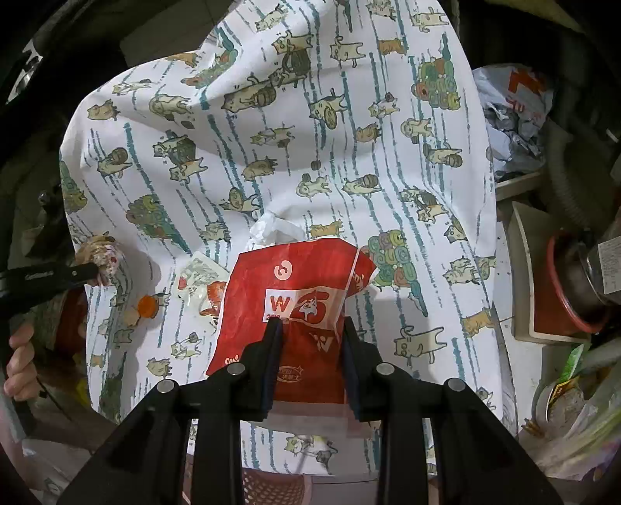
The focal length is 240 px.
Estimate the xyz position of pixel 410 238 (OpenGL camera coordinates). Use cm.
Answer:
(11.8, 2.7, -26.2)

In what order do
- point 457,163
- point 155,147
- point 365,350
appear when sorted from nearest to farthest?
1. point 365,350
2. point 155,147
3. point 457,163

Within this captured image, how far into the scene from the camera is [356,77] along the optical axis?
0.21 meters

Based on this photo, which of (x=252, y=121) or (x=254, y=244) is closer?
(x=252, y=121)

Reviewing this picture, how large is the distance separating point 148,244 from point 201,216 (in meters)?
0.10

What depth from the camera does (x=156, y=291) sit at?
0.29m

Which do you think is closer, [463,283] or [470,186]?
[463,283]

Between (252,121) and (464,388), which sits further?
(252,121)

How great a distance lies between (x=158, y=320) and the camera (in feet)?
0.87

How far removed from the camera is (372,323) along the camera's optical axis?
0.719 ft

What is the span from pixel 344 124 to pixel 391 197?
11.3 centimetres

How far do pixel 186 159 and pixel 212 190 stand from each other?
0.05 meters

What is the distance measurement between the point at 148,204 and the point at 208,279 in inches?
4.74

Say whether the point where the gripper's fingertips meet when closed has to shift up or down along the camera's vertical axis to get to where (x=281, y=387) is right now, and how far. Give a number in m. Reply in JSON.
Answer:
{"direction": "down", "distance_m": 0.027}

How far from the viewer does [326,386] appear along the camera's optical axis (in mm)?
99

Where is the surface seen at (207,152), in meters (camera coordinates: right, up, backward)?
(-0.114, 0.121, -0.226)

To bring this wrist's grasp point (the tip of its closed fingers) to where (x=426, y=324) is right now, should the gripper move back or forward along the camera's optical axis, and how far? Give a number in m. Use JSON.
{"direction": "forward", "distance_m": 0.076}

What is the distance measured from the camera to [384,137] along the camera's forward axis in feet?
0.90

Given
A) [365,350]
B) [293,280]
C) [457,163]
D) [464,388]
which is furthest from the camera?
[457,163]

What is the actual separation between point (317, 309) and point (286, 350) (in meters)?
0.03

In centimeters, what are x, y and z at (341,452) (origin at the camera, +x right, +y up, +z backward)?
(2.6, -16.3, -15.5)

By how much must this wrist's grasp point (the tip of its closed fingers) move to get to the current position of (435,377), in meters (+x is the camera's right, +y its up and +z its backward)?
(0.111, -0.067, -0.046)

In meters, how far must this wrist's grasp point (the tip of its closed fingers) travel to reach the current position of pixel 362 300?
0.12

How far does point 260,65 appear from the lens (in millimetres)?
150

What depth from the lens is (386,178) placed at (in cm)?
30.0

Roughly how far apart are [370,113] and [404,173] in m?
0.10

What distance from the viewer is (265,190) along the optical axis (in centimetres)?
28.1
